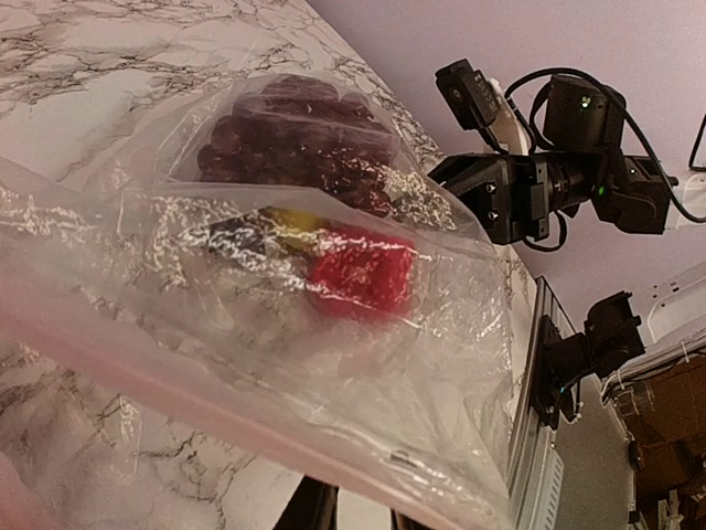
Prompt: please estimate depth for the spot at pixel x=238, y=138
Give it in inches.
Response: I'd say 8.6 inches.

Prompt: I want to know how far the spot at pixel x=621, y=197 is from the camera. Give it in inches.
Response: 10.4 inches or so.

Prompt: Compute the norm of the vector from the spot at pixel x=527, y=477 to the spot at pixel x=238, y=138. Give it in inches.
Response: roughly 16.5 inches

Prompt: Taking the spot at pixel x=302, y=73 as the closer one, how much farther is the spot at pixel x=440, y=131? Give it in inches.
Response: The gap is 8.1 inches.

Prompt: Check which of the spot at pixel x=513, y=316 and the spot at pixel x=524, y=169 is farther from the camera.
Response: That would be the spot at pixel x=513, y=316.

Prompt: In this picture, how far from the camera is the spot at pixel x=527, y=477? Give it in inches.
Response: Approximately 13.2 inches.

